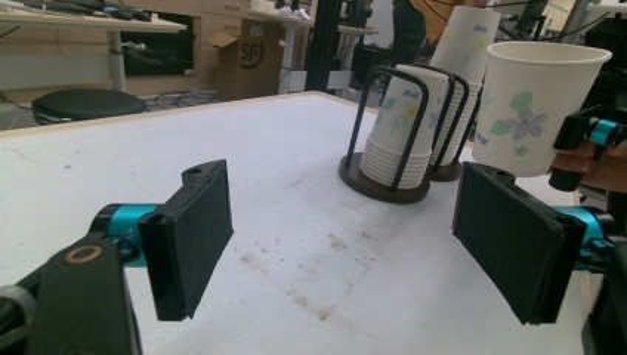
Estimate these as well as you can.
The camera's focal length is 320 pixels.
closer to camera: the spot at [568, 258] or the held cup at [530, 104]?
1. the held cup at [530, 104]
2. the spot at [568, 258]
Answer:
2. the spot at [568, 258]
Give the depth of the spot at [37, 70] relative to the camera.
1. 2462 millimetres
2. 1627 millimetres
3. 711 millimetres
4. 1075 millimetres
Answer:
2. 1627 millimetres
Can you tell if the spot at [164, 138] is closer to the camera than the spot at [126, 252]?
1. No
2. Yes
Answer:
1. No
The spot at [593, 234] from the held cup at [530, 104], distance?
1. 97 millimetres
2. 161 millimetres
Answer:
2. 161 millimetres
